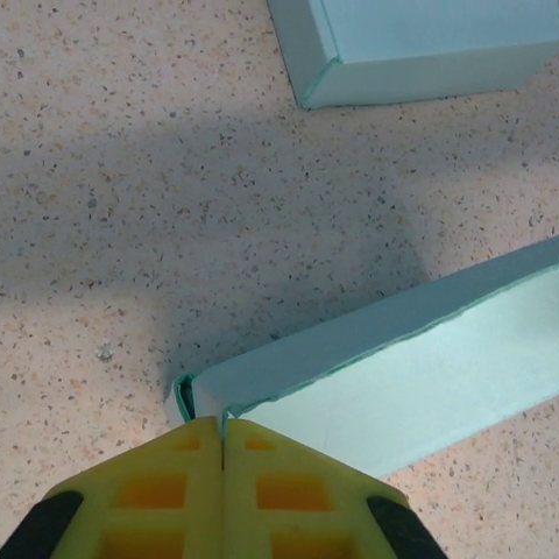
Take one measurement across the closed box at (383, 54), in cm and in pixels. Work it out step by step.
Real size ≈ 15.2 cm
Endpoints: (283, 54), (553, 54)
Apparent size = 553 - 283 = 270 px
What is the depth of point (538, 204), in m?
0.271
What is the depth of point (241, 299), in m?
0.225
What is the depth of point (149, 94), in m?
0.233
